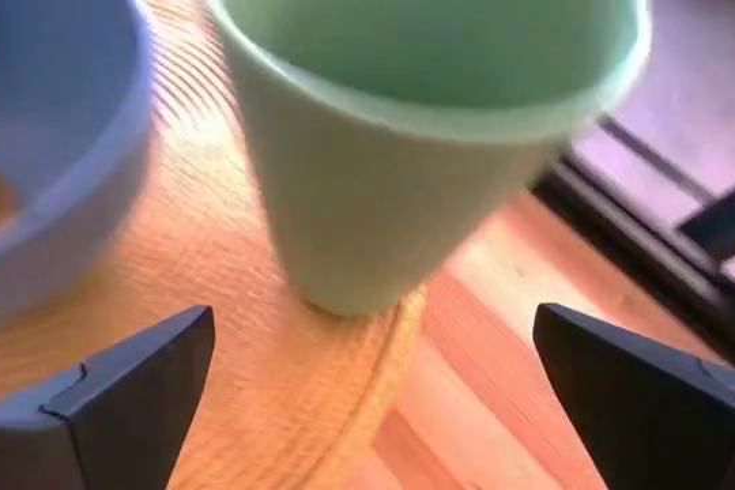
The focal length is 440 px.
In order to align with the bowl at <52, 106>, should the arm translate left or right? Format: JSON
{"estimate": "left"}
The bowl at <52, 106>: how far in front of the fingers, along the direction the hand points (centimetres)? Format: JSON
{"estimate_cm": 8.3}
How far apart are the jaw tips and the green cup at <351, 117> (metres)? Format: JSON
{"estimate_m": 0.057}
